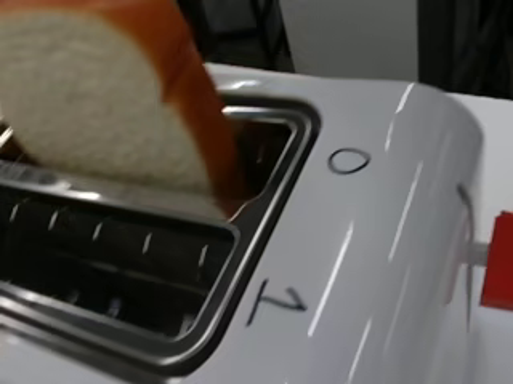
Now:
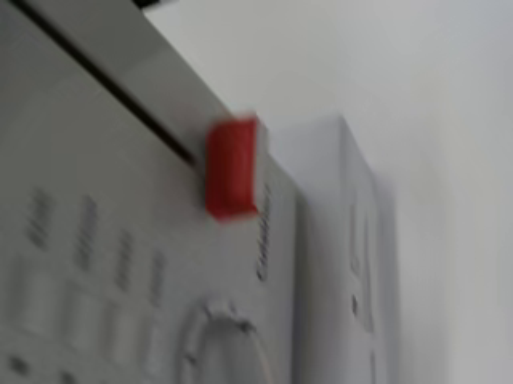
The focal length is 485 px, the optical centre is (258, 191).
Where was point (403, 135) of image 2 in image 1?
out of view
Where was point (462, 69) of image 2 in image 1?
out of view
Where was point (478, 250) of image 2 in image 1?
out of view
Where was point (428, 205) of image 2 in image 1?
out of view
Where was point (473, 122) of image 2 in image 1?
out of view
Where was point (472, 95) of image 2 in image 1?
out of view
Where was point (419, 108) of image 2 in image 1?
out of view
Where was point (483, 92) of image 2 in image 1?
out of view
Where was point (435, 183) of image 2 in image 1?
out of view
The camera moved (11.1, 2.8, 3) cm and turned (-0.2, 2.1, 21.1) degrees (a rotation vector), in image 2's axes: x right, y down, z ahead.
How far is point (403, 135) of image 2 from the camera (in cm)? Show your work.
Match in image 1: out of view, so can't triangulate
Depth by eye ~ 31.7 cm
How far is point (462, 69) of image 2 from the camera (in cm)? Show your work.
Match in image 1: out of view, so can't triangulate
Depth by eye ~ 31.6 cm
